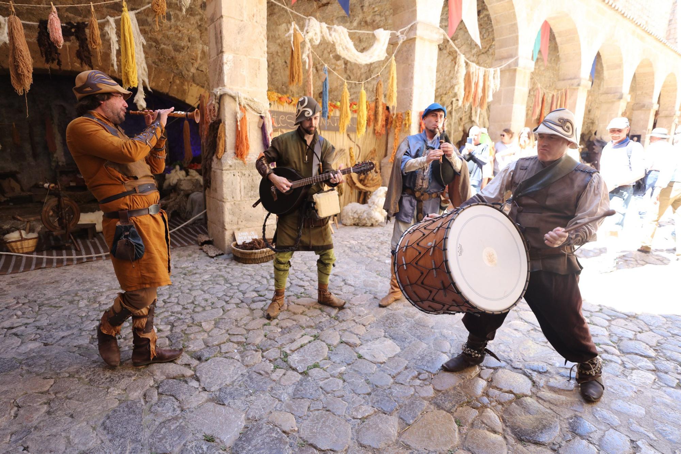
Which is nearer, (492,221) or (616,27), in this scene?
(492,221)

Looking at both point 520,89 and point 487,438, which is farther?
point 520,89

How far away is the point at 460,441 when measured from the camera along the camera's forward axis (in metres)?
2.02

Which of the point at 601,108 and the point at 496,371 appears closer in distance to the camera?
the point at 496,371

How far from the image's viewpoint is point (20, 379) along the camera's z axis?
243 centimetres

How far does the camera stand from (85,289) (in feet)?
13.0

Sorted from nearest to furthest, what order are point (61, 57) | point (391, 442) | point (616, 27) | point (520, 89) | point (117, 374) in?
point (391, 442) < point (117, 374) < point (61, 57) < point (520, 89) < point (616, 27)

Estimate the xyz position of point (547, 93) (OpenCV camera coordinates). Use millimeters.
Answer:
(6216, -4009, 11031)

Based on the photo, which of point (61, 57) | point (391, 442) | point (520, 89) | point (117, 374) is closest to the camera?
point (391, 442)

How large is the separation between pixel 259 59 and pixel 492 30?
380 inches

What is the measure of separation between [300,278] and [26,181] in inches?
314

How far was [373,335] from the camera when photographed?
312 centimetres

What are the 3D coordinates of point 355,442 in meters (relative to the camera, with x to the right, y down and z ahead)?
(0.08, 1.18, 2.00)

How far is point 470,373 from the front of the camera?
103 inches

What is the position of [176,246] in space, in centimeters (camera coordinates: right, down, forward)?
(-249, 30, 557)

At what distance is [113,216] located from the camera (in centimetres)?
234

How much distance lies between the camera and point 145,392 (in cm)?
235

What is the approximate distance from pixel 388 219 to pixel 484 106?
19.4 ft

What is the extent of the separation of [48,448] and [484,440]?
7.52 feet

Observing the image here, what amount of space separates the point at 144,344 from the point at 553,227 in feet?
9.26

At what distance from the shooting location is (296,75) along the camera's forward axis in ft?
18.9

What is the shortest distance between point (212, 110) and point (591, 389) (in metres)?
5.00

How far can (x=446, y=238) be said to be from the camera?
203 cm
